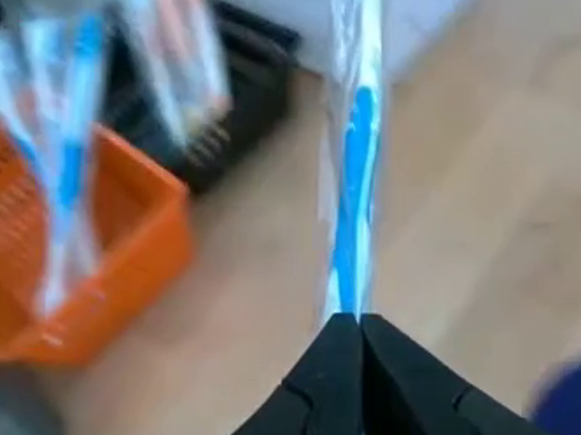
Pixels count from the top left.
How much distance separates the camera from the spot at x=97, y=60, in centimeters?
approximately 31.3 cm

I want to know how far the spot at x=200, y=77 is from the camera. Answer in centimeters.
approximately 32.6 cm

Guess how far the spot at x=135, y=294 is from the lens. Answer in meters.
approximately 0.287 m

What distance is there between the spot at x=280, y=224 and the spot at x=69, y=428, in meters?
approximately 0.148 m

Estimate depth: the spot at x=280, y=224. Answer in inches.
approximately 12.3 in

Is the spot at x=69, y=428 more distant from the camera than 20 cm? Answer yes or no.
yes

